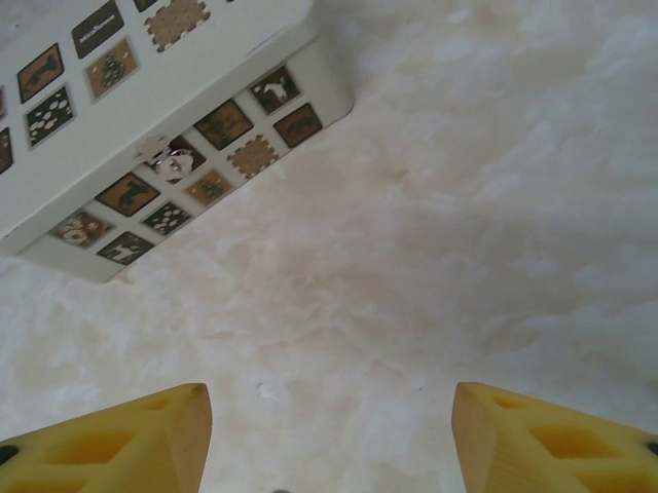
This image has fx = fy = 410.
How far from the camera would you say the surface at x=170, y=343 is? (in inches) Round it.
10
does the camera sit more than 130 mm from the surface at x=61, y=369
yes
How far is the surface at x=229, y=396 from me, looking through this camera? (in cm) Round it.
24
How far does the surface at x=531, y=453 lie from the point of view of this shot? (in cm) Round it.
6
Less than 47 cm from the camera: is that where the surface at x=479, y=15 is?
yes
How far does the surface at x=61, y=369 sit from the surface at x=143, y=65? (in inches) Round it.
9
